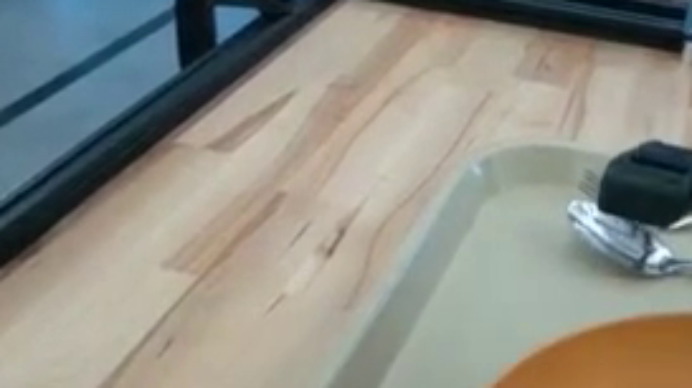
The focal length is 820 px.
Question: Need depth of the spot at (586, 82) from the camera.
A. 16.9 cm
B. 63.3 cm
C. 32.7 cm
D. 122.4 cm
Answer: B.

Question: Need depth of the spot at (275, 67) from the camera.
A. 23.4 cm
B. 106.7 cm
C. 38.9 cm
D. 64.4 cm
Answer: D.

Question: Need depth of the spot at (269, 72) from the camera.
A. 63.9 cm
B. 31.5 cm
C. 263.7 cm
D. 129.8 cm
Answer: A.

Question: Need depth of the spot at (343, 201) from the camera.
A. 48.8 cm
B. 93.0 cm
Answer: A.

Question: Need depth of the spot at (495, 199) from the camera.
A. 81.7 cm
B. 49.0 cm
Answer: B.

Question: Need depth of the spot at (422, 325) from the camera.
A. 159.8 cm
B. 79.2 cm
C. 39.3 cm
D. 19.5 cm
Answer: C.

